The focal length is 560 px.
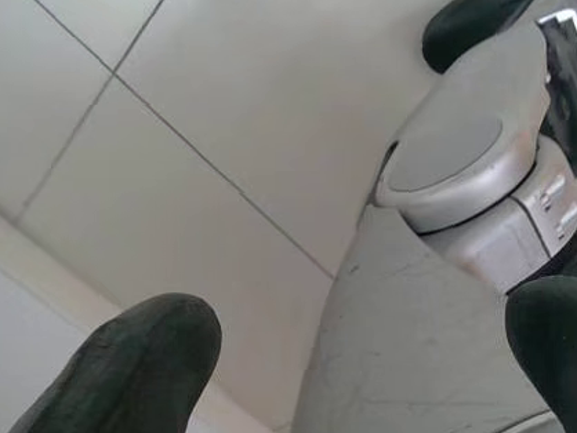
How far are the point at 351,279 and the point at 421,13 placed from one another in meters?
0.41

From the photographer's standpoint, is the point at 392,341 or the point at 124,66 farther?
the point at 124,66

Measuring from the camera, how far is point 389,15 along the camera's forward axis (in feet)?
1.80

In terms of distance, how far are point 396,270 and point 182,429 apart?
0.12m

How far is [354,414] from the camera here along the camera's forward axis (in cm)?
14.7

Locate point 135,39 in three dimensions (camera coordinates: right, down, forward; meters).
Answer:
(-0.176, -0.205, 0.673)

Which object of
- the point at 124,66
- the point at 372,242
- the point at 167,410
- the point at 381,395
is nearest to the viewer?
the point at 167,410

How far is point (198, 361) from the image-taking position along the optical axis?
3.75 inches

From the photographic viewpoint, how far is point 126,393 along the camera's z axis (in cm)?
6.8

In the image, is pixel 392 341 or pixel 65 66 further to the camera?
pixel 65 66

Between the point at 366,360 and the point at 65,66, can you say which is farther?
the point at 65,66

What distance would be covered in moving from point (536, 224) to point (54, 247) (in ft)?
2.68

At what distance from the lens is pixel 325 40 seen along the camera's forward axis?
583 mm

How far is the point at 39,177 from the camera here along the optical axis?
0.84 metres

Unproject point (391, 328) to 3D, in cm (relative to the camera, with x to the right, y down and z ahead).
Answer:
(3.1, 3.4, 16.7)

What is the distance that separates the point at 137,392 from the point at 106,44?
69.4 centimetres

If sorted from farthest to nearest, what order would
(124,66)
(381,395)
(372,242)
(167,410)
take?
(124,66) → (372,242) → (381,395) → (167,410)

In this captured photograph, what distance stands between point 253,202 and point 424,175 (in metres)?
0.50

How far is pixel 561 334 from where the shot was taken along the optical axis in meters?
0.09

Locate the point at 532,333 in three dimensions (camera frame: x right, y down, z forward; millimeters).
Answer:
(42, 20, 93)

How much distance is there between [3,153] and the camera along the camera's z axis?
85.3cm

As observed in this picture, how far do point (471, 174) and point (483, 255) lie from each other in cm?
3.3

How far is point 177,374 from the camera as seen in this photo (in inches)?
3.33
